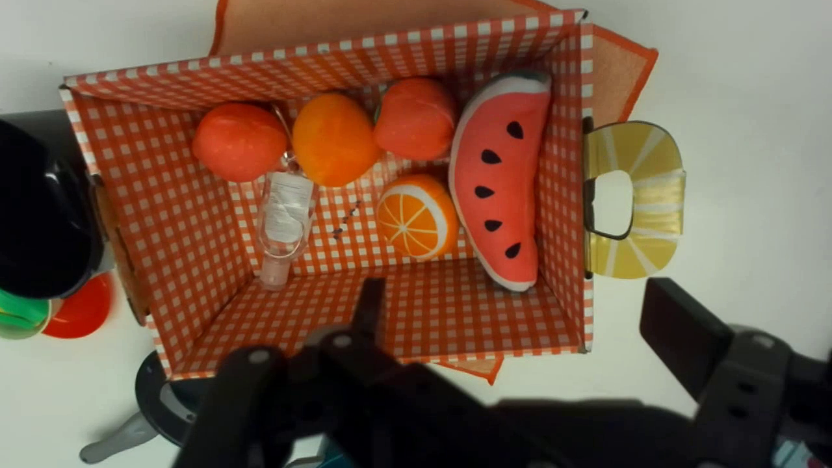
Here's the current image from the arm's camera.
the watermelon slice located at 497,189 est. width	50 mm
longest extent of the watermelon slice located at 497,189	116 mm
